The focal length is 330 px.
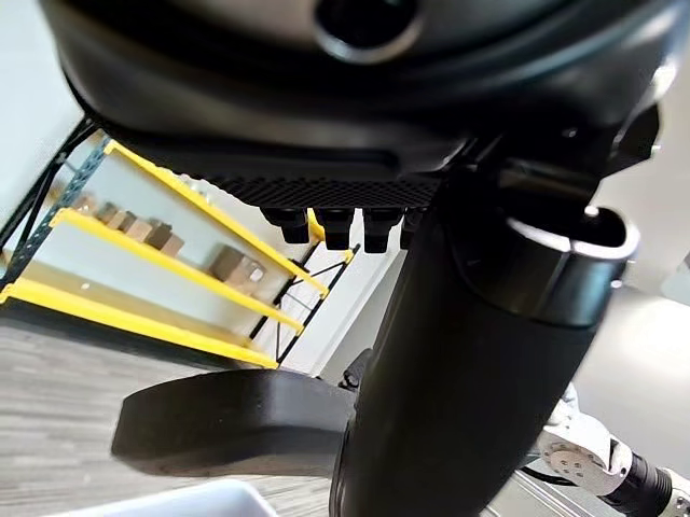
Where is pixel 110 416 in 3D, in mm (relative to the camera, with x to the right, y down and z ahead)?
(-902, 529, 1193)

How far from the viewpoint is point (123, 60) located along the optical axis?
0.162ft

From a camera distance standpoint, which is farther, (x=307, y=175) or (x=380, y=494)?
(x=380, y=494)

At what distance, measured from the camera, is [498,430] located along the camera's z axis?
71 millimetres

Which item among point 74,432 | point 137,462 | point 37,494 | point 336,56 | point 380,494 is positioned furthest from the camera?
point 74,432

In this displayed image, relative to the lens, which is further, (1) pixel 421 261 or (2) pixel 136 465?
(2) pixel 136 465

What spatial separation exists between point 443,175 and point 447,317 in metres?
0.028

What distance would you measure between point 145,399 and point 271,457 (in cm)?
7.1

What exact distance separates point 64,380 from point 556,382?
164.9 cm

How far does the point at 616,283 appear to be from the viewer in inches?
2.43

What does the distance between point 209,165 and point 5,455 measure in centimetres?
126.2

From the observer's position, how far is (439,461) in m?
0.078

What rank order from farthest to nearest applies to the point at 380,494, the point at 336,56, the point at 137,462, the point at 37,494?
the point at 37,494 → the point at 137,462 → the point at 380,494 → the point at 336,56

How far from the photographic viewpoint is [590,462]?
0.318 metres

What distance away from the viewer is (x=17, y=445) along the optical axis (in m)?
0.866

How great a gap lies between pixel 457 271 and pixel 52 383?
5.266 feet

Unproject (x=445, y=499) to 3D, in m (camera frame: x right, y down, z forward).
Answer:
(0.022, 0.058, 0.083)

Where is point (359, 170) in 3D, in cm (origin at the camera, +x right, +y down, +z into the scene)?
(0.0, -1.9, 6.4)

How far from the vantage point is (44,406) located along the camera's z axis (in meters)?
1.043

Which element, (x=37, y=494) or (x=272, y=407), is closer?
(x=272, y=407)

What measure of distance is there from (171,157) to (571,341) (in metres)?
0.085

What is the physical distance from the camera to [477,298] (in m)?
0.061

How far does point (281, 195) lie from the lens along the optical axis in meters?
0.088
